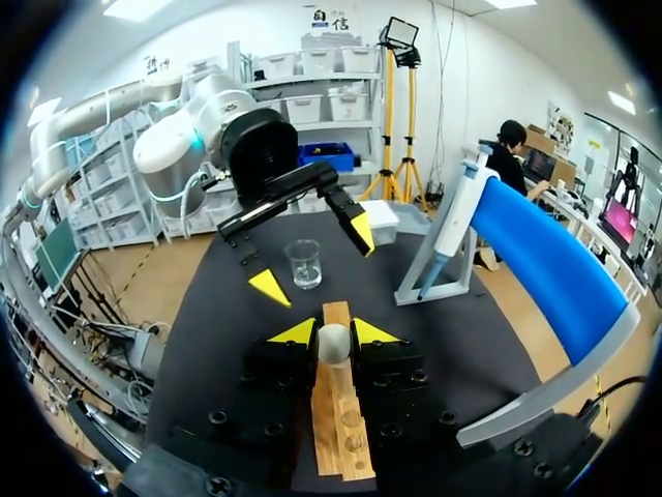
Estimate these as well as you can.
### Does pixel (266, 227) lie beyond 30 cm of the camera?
Yes.

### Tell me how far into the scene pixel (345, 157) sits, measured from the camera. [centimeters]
164.8 cm.

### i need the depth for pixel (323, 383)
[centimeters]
25.7 cm.

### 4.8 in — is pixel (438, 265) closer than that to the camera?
No.

